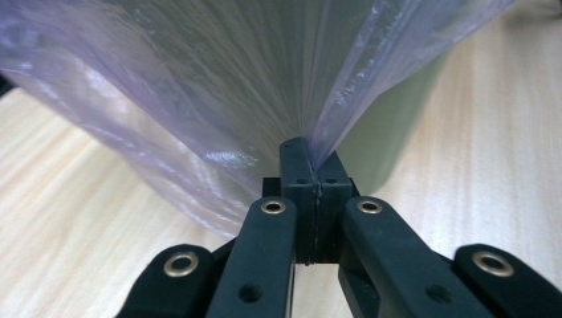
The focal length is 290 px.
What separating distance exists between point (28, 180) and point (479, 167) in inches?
14.75

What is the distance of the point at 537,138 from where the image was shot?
0.21m

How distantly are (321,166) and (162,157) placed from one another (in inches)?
7.19

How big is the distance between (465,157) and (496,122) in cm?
4.6

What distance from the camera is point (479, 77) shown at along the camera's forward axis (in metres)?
0.26

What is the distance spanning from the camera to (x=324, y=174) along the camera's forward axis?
0.09 m

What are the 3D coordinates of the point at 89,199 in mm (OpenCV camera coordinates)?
(-157, 34, 235)

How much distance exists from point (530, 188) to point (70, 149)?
381 mm

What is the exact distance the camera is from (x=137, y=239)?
0.20 meters

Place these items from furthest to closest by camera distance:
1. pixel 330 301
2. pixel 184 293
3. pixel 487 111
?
pixel 487 111 → pixel 330 301 → pixel 184 293

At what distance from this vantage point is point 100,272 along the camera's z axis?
0.635ft

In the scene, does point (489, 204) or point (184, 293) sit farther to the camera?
point (489, 204)

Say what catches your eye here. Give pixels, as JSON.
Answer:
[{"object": "purple plastic bag", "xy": [219, 85]}]

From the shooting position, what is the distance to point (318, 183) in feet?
0.28

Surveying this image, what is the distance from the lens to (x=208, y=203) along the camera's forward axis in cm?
21.1

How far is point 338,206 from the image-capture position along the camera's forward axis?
0.273 feet

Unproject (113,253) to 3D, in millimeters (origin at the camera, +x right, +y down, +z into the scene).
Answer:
(-117, 67, 200)
